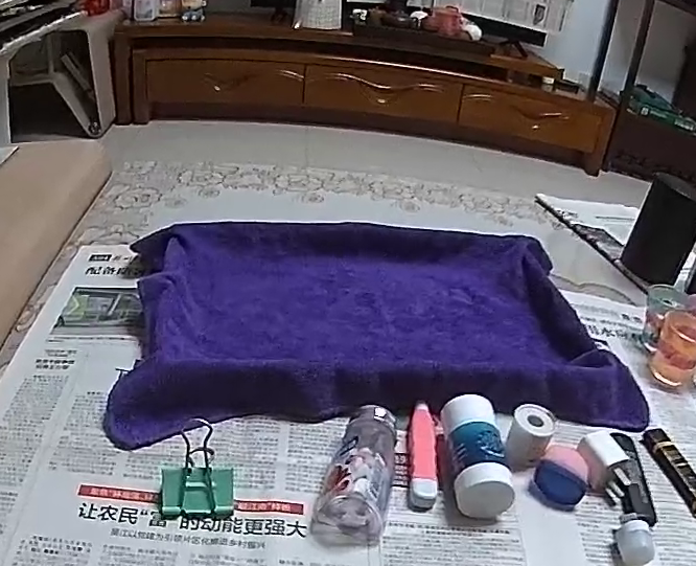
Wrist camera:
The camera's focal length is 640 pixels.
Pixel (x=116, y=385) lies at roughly 39.5 cm from the camera.
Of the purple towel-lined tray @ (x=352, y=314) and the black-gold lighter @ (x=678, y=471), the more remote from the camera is the purple towel-lined tray.
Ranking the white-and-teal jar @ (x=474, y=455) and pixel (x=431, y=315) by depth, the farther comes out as pixel (x=431, y=315).
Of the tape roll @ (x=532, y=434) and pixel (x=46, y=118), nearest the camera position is the tape roll @ (x=532, y=434).
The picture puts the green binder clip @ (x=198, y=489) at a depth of 34.4 cm.
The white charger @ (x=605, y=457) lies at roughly 39.0 cm from the camera.
